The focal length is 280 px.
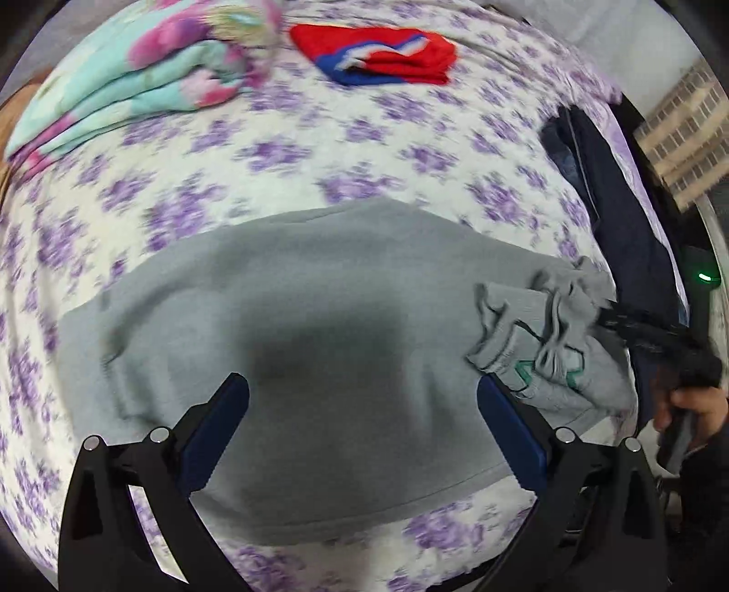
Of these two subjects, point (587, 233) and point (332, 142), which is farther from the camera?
point (587, 233)

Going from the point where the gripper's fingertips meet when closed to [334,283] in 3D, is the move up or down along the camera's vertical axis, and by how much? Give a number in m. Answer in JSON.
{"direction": "up", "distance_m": 0.045}

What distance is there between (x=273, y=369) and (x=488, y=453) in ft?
0.519

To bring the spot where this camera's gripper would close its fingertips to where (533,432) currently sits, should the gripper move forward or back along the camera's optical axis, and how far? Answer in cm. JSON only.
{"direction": "back", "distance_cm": 6.3}

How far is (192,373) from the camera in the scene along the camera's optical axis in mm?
132

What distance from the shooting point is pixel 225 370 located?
0.448 ft

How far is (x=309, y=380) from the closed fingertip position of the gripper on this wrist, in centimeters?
3.6

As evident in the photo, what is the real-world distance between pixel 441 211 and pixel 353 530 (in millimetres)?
264

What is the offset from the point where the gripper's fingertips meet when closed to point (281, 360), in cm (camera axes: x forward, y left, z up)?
(1.6, 4.4, 0.1)

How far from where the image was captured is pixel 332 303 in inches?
6.35

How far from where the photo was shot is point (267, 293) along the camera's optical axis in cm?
15.1

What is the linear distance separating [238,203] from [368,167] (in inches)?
4.81

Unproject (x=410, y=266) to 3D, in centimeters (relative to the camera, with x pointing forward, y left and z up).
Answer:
(19.4, -3.4, 2.3)

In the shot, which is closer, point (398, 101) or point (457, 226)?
point (457, 226)

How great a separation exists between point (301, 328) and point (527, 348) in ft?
0.541

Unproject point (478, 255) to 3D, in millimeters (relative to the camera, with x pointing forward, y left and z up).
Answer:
(222, -98, 37)

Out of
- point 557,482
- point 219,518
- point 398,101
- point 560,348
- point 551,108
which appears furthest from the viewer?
point 551,108

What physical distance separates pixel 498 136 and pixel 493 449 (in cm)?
37.3

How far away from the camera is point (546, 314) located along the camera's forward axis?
0.644 feet

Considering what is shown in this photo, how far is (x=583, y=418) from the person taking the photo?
7.61 inches

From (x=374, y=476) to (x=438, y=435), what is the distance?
4.8cm

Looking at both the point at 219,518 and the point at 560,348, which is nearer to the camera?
the point at 219,518

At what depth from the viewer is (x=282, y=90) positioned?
23.9 centimetres

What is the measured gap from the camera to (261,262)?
156 mm

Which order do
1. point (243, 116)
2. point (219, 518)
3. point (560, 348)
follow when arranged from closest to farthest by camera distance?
point (219, 518) → point (560, 348) → point (243, 116)

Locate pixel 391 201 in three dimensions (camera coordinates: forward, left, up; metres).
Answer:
(0.204, -0.022, 0.075)

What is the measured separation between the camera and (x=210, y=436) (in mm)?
73
